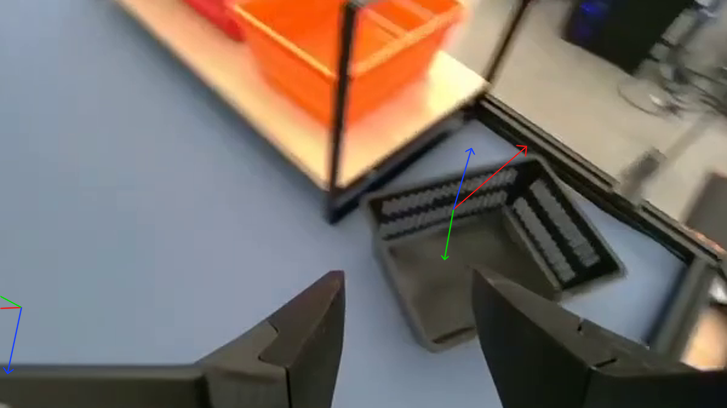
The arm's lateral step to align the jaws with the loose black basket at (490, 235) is 3.5 in to the right.
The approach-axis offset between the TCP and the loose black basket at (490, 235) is 7.9 in.
